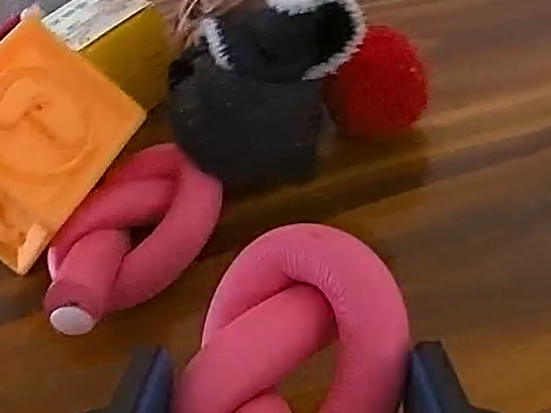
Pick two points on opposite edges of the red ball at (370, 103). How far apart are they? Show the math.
Actual size ≈ 3.9 cm
Edge pixels: (345, 136), (415, 46)
Size in pixels = √((415 − 345)² + (136 − 46)²) = 114 px
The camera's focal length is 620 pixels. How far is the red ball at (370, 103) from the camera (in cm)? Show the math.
Distance from the camera = focal length × actual size / size in pixels = 620 × 3.9 / 114 = 21.2 cm
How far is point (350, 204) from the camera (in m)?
0.199
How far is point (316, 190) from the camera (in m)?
0.206
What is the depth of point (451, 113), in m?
0.220
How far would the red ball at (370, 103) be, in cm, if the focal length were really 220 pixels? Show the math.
Distance from the camera = focal length × actual size / size in pixels = 220 × 3.9 / 114 = 7.5 cm
